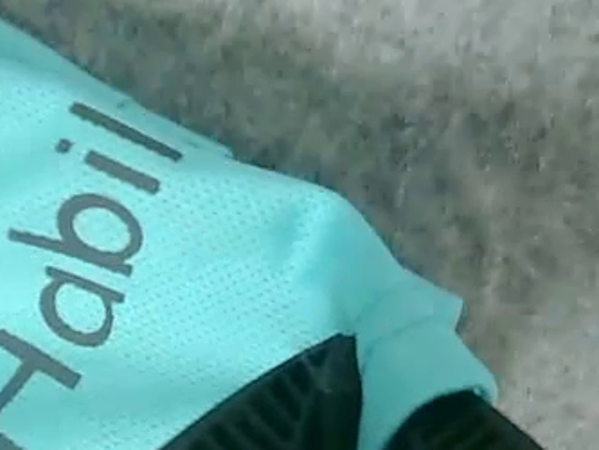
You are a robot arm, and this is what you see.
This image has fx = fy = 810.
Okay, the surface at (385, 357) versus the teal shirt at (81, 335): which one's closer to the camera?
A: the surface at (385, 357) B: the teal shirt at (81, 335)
A
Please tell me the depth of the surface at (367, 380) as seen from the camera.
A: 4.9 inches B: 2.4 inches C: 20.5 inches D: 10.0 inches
A
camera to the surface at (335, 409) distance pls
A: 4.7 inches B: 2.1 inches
A
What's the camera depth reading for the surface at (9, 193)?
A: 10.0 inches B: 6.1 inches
B
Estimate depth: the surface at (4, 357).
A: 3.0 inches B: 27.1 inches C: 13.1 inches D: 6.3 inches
D
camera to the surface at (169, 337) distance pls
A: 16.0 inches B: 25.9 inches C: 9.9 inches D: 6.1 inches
D
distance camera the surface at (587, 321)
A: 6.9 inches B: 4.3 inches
A
